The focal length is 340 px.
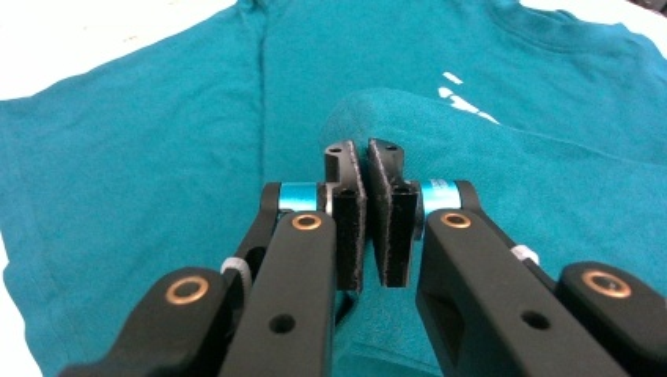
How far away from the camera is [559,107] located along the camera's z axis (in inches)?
9.27

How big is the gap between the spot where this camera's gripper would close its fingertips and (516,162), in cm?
14.0

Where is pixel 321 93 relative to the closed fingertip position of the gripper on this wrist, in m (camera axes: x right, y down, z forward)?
(-0.017, -0.074, 0.133)

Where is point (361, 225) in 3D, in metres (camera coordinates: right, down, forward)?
(0.007, 0.010, 0.090)

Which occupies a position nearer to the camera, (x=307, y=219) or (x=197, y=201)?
(x=307, y=219)

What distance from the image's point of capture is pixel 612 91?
0.792 ft

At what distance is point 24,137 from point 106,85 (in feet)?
0.216

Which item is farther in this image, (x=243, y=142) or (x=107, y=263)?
(x=243, y=142)

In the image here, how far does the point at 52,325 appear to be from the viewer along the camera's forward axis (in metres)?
0.172

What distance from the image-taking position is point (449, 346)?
0.070 meters

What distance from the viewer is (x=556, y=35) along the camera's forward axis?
0.870 feet

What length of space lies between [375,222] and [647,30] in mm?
361

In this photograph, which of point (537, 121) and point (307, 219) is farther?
point (537, 121)

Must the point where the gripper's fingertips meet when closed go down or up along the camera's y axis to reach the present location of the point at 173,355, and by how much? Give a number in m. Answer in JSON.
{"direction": "down", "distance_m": 0.017}

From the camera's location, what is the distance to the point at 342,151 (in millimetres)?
108

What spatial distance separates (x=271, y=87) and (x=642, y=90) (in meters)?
0.264

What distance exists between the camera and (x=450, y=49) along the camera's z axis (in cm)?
27.0

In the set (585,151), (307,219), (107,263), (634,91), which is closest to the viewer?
(307,219)

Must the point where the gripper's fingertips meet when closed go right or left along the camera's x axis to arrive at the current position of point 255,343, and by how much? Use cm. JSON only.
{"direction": "left", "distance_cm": 2.0}

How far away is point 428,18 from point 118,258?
11.44 inches

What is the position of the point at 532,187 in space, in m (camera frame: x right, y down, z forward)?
(0.117, 0.000, 0.200)

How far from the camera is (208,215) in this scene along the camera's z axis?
200 millimetres

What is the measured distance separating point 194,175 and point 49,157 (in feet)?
0.350

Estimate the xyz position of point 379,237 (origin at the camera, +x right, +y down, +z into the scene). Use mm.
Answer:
(13, 14, 95)

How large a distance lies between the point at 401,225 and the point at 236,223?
0.428ft

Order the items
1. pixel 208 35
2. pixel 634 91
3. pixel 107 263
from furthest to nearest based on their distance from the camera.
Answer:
pixel 208 35 > pixel 634 91 > pixel 107 263

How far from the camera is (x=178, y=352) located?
1.89 inches
